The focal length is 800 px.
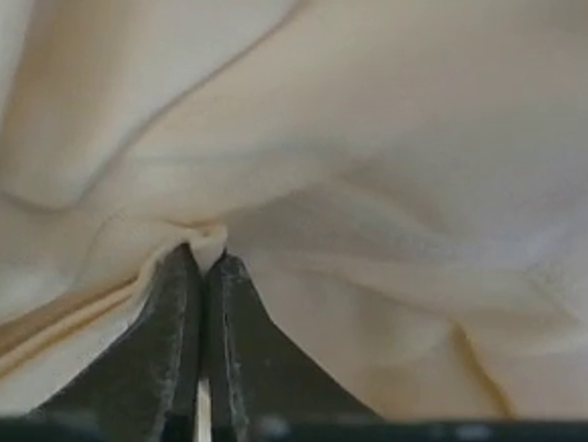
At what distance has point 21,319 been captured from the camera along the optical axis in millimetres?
135

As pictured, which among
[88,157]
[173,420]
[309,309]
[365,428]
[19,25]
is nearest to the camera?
[365,428]

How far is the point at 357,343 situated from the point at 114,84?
72 mm

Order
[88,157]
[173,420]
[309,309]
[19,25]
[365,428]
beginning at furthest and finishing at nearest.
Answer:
[309,309], [88,157], [19,25], [173,420], [365,428]

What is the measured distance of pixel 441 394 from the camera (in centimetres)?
16.8

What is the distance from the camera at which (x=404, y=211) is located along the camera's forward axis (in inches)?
5.66

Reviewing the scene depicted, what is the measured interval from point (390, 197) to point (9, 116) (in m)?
0.066

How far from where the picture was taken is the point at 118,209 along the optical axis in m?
0.132

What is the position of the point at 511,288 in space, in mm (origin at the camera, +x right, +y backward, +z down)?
(42, -159, 13)

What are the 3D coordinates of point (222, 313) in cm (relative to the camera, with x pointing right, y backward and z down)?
(-1.0, -11.3, 1.3)

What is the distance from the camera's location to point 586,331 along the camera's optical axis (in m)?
0.170

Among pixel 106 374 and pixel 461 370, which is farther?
pixel 461 370

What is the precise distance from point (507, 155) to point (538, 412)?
0.063 meters

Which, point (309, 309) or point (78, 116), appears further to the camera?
point (309, 309)

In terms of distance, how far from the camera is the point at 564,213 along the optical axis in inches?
6.04

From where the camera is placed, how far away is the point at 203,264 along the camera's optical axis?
0.137m

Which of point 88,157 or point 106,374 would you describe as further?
point 88,157

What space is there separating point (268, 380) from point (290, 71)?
56 millimetres

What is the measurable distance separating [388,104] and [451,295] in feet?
0.144

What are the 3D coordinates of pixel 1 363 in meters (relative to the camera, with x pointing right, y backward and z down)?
(-0.051, -0.136, 0.025)

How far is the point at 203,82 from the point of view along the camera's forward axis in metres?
0.124

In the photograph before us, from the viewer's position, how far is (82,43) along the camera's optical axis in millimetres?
119

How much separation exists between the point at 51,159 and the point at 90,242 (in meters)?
0.018
